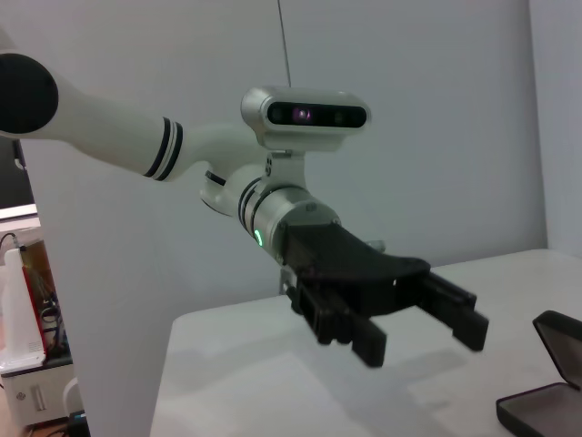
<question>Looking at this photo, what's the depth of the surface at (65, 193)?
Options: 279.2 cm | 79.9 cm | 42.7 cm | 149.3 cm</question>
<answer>79.9 cm</answer>
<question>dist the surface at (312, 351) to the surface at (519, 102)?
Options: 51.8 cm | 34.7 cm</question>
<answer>51.8 cm</answer>
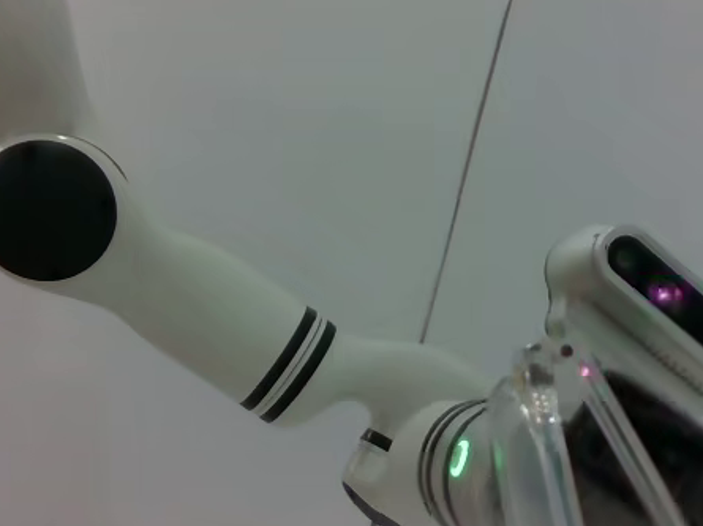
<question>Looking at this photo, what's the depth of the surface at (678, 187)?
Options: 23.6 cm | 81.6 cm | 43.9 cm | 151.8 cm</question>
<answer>81.6 cm</answer>
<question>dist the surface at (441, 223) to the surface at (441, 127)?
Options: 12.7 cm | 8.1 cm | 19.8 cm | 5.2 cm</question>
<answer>8.1 cm</answer>
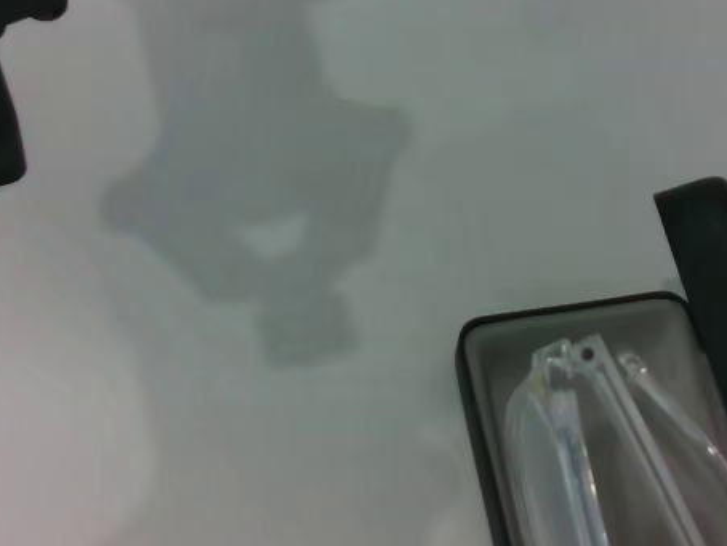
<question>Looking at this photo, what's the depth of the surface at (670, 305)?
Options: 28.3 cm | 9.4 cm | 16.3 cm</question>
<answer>28.3 cm</answer>
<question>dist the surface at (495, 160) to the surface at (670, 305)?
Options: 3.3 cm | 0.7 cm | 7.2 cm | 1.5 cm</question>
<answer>7.2 cm</answer>
